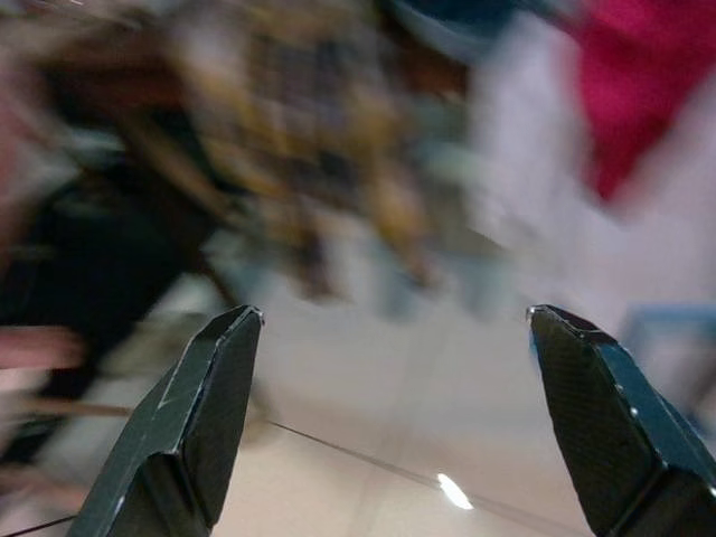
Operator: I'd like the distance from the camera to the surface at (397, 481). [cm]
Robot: It's roughly 80.7 cm from the lens.
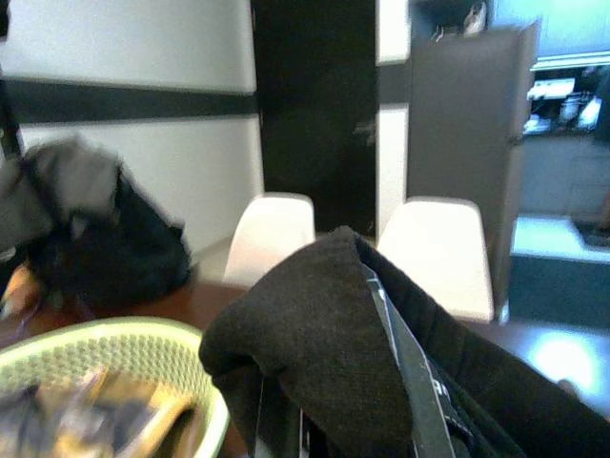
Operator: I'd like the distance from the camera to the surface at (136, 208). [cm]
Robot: It's roughly 70.3 cm from the lens.
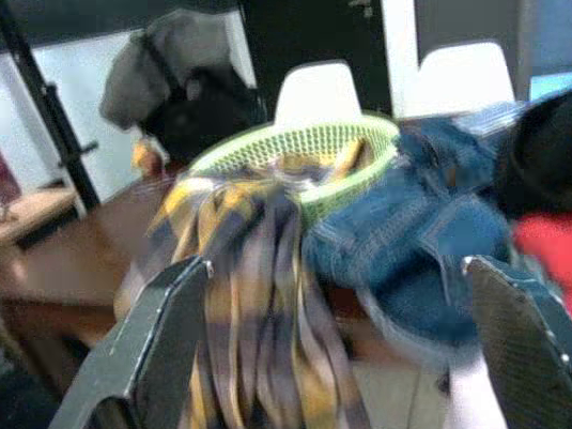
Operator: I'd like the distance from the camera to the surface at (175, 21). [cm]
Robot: It's roughly 86.9 cm from the lens.
